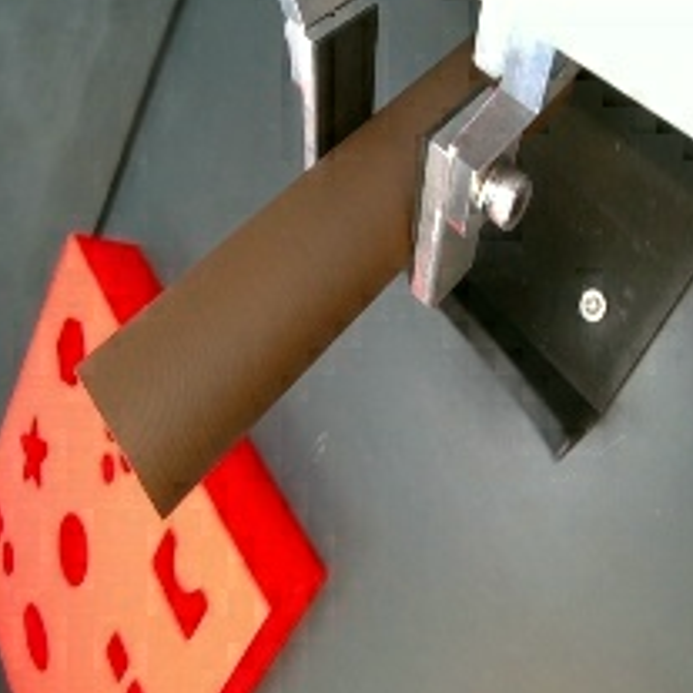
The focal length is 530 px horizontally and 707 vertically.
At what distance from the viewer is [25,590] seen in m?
0.372

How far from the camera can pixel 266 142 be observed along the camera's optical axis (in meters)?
0.317

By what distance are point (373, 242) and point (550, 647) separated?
172 mm

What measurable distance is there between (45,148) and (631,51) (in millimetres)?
407

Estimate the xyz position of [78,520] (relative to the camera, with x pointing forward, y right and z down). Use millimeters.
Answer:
(358, -181, 88)

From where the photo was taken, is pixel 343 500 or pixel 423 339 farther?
pixel 343 500

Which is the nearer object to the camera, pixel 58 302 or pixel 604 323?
pixel 604 323

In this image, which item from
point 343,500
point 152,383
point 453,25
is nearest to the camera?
point 152,383

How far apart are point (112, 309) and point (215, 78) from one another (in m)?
0.130

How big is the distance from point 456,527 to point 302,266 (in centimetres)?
16.3

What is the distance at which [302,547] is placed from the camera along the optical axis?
0.292m

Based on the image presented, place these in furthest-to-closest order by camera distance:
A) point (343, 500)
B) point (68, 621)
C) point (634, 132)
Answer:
point (68, 621) → point (343, 500) → point (634, 132)

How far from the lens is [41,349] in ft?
1.185

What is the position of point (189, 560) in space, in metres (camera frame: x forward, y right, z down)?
(0.278, -0.083, 0.084)

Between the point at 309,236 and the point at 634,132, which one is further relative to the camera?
the point at 634,132

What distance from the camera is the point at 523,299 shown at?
0.226m

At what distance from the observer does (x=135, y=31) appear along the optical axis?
1.162 feet

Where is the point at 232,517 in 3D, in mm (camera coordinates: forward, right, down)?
(273, -59, 66)

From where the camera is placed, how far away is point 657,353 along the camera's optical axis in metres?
0.205

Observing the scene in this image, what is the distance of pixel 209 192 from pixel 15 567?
0.813 ft

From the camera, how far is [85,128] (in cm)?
37.3

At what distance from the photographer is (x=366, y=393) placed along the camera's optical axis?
278 millimetres

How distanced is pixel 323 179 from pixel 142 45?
0.290 meters
